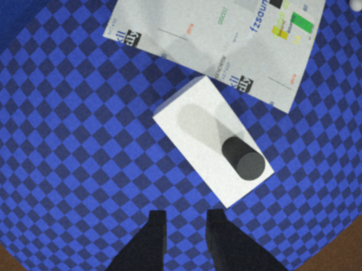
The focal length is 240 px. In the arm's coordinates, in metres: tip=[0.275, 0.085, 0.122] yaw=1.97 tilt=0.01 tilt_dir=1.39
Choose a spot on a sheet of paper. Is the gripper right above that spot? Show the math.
Sheet of paper: at (227, 40)
Spot straight below the gripper: (173, 139)
Offset right in the picture ≈ 0.077 m
Offset up in the picture ≈ 0.143 m
Picture right, in the arm's axes = (cos(yaw), sin(yaw)) = (cos(1.97), sin(1.97)) = (-0.389, 0.921)
Picture up, in the arm's axes = (-sin(yaw), cos(yaw)) = (-0.921, -0.389)
Move = offset right · picture right + offset up · picture up = 0.077 · (-0.389, 0.921) + 0.143 · (-0.921, -0.389) = (-0.162, 0.015) m
Goal = tip + move = (0.275, 0.085) + (-0.162, 0.015) = (0.113, 0.100) m
Length of the move = √((-0.162)² + 0.015²) = 0.163 m
Lined up (within 0.02 m)? 0.163 ≥ 0.02, so no
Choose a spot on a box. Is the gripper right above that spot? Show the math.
Box: at (206, 136)
Spot straight below the gripper: (173, 139)
Offset right in the picture ≈ 0.031 m
Offset up in the picture ≈ 0.024 m
Picture right, in the arm's axes = (cos(yaw), sin(yaw)) = (cos(1.97), sin(1.97)) = (-0.389, 0.921)
Picture up, in the arm's axes = (-sin(yaw), cos(yaw)) = (-0.921, -0.389)
Move = offset right · picture right + offset up · picture up = 0.031 · (-0.389, 0.921) + 0.024 · (-0.921, -0.389) = (-0.034, 0.019) m
Goal = tip + move = (0.275, 0.085) + (-0.034, 0.019) = (0.241, 0.104) m
Length of the move = √((-0.034)² + 0.019²) = 0.039 m
Lined up (within 0.02 m)? 0.039 ≥ 0.02, so no
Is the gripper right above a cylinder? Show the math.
Cylinder: at (243, 158)
Spot straight below the gripper: (173, 139)
Offset right in the picture ≈ 0.053 m
Offset up in the picture ≈ 0.018 m (measured in the arm's xy plane; from this camera angle, the point appears below the landing spot)
Picture right, in the arm's axes = (cos(yaw), sin(yaw)) = (cos(1.97), sin(1.97)) = (-0.389, 0.921)
Picture up, in the arm's axes = (-sin(yaw), cos(yaw)) = (-0.921, -0.389)
Move = offset right · picture right + offset up · picture up = 0.053 · (-0.389, 0.921) + 0.018 · (-0.921, -0.389) = (-0.037, 0.042) m
Goal = tip + move = (0.275, 0.085) + (-0.037, 0.042) = (0.238, 0.127) m
Length of the move = √((-0.037)² + 0.042²) = 0.056 m
Lined up (within 0.02 m)? 0.056 ≥ 0.02, so no
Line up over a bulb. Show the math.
Bulb: at (356, 5)
Spot straight below the gripper: (173, 139)
Offset right in the picture ≈ 0.311 m
Offset up in the picture ≈ 0.232 m
Picture right, in the arm's axes = (cos(yaw), sin(yaw)) = (cos(1.97), sin(1.97)) = (-0.389, 0.921)
Picture up, in the arm's axes = (-sin(yaw), cos(yaw)) = (-0.921, -0.389)
Move = offset right · picture right + offset up · picture up = 0.311 · (-0.389, 0.921) + 0.232 · (-0.921, -0.389) = (-0.335, 0.196) m
Goal = tip + move = (0.275, 0.085) + (-0.335, 0.196) = (-0.060, 0.281) m
Length of the move = √((-0.335)² + 0.196²) = 0.388 m
Lined up before moving (within 0.02 m)? 0.388 ≥ 0.02, so no
